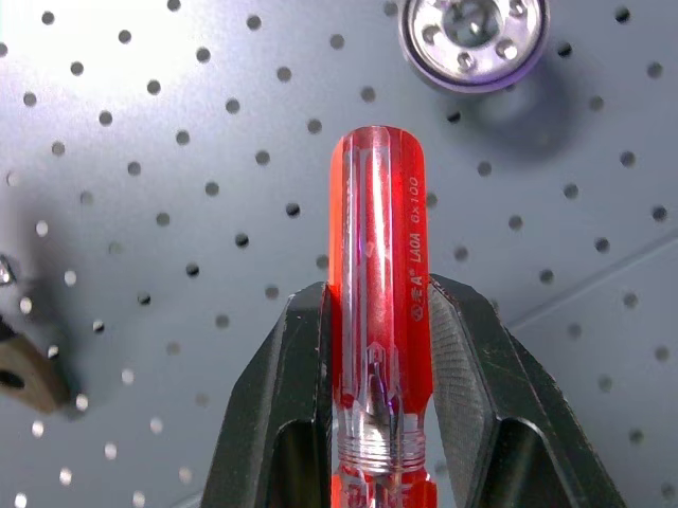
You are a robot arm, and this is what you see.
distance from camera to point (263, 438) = 5.9 centimeters
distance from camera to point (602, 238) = 19.3 centimeters
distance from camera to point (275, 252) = 20.6 centimeters
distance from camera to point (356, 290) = 9.7 centimeters
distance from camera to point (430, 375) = 9.4 centimeters
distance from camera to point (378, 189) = 10.2 centimeters
